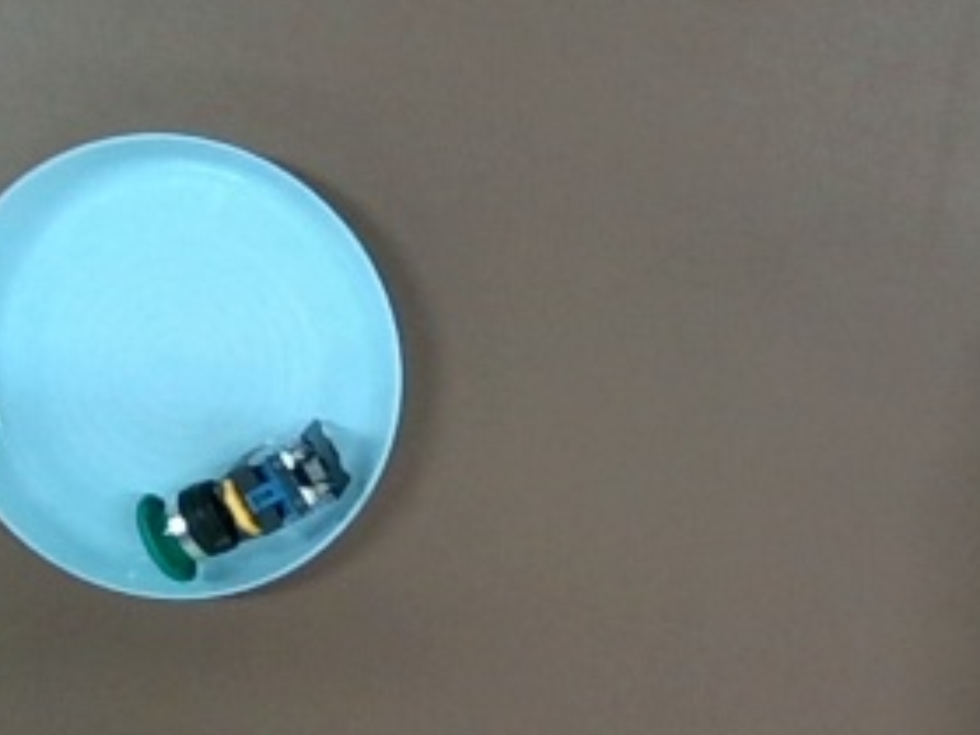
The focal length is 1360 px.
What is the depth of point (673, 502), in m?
0.559
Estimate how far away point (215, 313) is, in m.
0.546
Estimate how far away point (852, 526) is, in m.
0.560
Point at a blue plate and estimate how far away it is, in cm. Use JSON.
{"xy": [162, 302], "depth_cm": 54.5}
